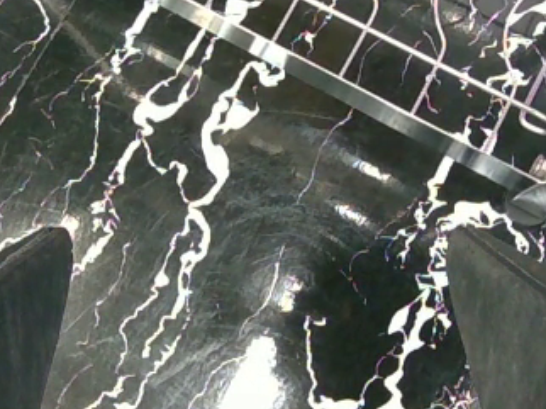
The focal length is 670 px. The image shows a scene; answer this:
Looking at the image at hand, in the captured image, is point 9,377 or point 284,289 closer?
point 9,377

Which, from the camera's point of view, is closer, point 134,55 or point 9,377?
point 9,377

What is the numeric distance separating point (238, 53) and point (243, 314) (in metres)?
0.144

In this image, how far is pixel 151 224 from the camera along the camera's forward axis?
1.187 feet

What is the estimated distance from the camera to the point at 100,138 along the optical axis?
370 mm

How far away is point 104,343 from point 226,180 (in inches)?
4.23

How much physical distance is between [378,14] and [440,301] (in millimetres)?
160

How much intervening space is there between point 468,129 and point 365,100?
0.058 meters

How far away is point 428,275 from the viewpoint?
349 millimetres

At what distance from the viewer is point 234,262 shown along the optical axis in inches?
14.02

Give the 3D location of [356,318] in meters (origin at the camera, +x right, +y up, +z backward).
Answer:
(0.043, -0.058, -0.349)

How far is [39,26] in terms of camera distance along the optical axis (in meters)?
0.382

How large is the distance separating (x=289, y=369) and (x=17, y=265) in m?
0.245

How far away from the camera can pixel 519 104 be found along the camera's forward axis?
14.08 inches

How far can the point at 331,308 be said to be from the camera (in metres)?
0.350

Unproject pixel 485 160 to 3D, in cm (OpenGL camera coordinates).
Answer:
(11.3, 2.4, -35.4)

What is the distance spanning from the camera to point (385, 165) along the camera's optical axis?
358 millimetres

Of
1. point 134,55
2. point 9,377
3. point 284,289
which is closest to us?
point 9,377

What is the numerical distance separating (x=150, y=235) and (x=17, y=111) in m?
0.107

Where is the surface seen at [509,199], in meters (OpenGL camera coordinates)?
(0.124, 0.003, -0.350)

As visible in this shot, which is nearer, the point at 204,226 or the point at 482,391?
the point at 482,391

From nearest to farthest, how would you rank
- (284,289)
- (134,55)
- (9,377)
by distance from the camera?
(9,377), (284,289), (134,55)

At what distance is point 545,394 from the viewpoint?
0.101 meters
